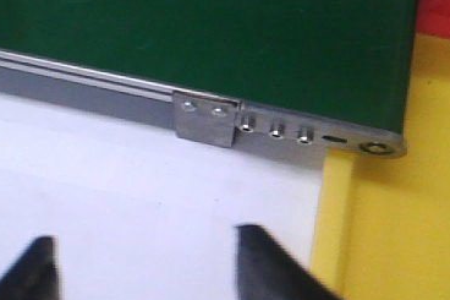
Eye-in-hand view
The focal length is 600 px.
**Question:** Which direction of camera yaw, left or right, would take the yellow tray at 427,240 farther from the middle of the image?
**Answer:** Left

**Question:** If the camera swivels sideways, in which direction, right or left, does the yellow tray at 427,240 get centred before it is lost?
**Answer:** Right

